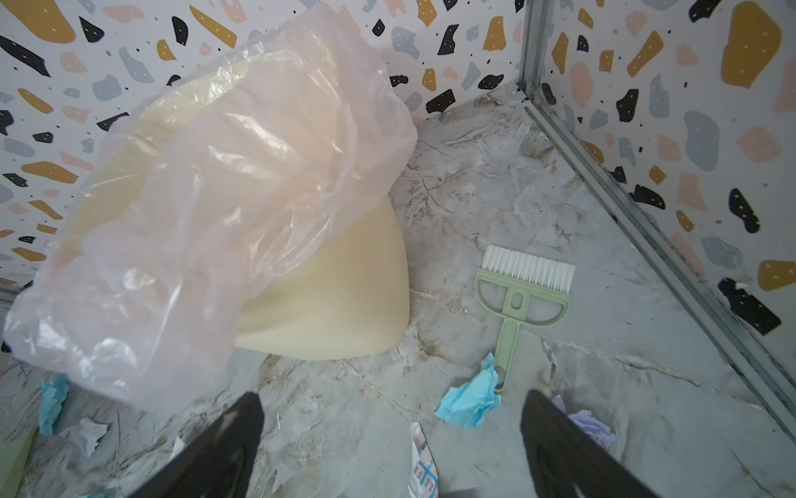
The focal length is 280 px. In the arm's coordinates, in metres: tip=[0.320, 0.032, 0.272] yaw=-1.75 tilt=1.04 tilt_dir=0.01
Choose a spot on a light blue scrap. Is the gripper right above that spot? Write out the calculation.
Light blue scrap: pixel (468, 401)
Spot straight below the gripper: (458, 420)
Offset right in the picture: about 0.013 m
Offset up in the picture: about 0.016 m
Picture right, in the arm's axes = (cos(yaw), sin(yaw)) = (cos(-1.75), sin(-1.75)) = (-0.178, -0.984)
Picture up, in the arm's axes = (-sin(yaw), cos(yaw)) = (0.984, -0.178)
Move = offset right * picture right + offset up * picture up = 0.013 * (-0.178, -0.984) + 0.016 * (0.984, -0.178) = (0.013, -0.016) m
Goal = tip + move = (0.320, 0.032) + (0.013, -0.016) = (0.333, 0.016) m
Length of the move = sqrt(0.013^2 + (-0.016)^2) = 0.021 m
Lined up (within 0.02 m)? 0.021 >= 0.02, so no
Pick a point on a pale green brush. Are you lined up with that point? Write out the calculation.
Pale green brush: pixel (532, 275)
Spot straight below the gripper: (458, 420)
Offset right in the picture: about 0.110 m
Offset up in the picture: about 0.146 m
Picture right, in the arm's axes = (cos(yaw), sin(yaw)) = (cos(-1.75), sin(-1.75)) = (-0.178, -0.984)
Picture up, in the arm's axes = (-sin(yaw), cos(yaw)) = (0.984, -0.178)
Move = offset right * picture right + offset up * picture up = 0.110 * (-0.178, -0.984) + 0.146 * (0.984, -0.178) = (0.124, -0.134) m
Goal = tip + move = (0.320, 0.032) + (0.124, -0.134) = (0.444, -0.102) m
Length of the move = sqrt(0.124^2 + (-0.134)^2) = 0.183 m
Lined up (within 0.02 m)? 0.183 >= 0.02, so no
